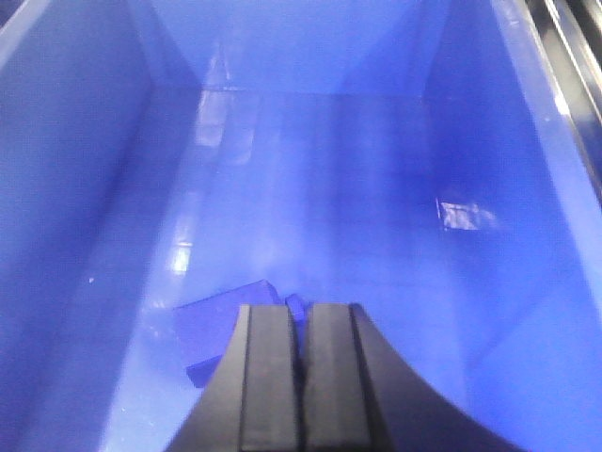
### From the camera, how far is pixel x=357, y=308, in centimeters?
Roughly 10.6 cm.

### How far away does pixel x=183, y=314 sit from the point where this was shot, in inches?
Roughly 12.3 in.

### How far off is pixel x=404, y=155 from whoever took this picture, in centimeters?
Roughly 48.0 cm.

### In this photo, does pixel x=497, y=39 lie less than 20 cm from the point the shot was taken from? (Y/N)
N.

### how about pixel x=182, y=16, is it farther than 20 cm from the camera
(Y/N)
Y.

